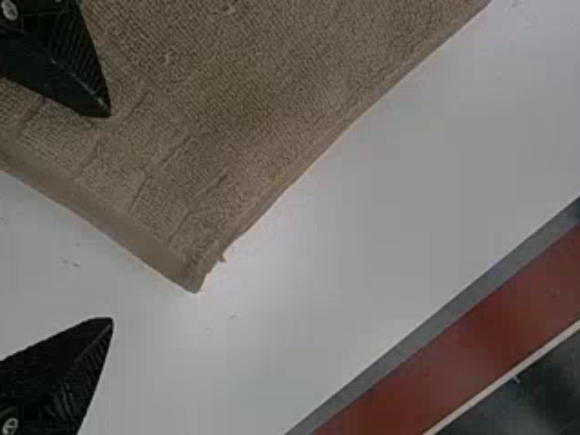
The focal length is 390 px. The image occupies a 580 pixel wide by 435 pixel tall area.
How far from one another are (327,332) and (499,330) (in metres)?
2.148

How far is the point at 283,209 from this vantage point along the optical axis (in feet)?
0.796

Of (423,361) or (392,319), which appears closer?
(392,319)

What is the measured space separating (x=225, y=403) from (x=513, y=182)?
284 mm

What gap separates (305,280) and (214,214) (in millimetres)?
93

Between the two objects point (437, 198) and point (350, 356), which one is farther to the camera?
point (350, 356)

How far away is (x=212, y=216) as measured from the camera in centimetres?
21.8

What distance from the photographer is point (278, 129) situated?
20.4 cm

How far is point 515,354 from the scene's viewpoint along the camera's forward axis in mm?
2322

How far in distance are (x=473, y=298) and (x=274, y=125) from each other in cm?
193.0

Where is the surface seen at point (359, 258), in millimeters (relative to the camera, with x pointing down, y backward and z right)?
(29, -286, 49)

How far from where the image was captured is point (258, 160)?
0.688 ft

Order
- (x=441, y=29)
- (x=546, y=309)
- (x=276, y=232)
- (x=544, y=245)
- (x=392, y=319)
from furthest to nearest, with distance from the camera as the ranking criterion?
(x=546, y=309), (x=544, y=245), (x=392, y=319), (x=276, y=232), (x=441, y=29)

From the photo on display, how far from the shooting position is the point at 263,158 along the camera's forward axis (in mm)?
210

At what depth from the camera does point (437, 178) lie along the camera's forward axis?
0.269m

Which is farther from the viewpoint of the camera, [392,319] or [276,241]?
[392,319]

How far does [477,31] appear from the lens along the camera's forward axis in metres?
0.221

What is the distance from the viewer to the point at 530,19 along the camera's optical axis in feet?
0.745

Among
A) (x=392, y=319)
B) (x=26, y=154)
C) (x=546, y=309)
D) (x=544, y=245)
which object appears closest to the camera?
(x=26, y=154)

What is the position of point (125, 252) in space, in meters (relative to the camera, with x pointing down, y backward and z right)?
(0.020, -0.223, -0.095)

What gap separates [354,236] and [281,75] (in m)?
0.126

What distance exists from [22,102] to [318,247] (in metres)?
0.184

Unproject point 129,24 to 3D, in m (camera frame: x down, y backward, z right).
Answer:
(-0.082, -0.162, -0.068)
